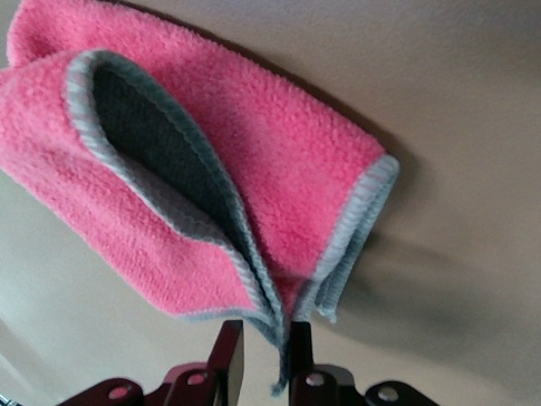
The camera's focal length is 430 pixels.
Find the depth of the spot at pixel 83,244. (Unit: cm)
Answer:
It's 27.5cm away.
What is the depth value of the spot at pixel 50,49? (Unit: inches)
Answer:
Its depth is about 5.6in.
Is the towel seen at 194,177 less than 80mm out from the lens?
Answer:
No
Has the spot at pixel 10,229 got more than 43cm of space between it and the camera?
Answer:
No
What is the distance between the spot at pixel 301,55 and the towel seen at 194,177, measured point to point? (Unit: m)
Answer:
About 0.046m.
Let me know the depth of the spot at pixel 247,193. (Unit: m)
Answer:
Roughly 0.128m from the viewpoint.
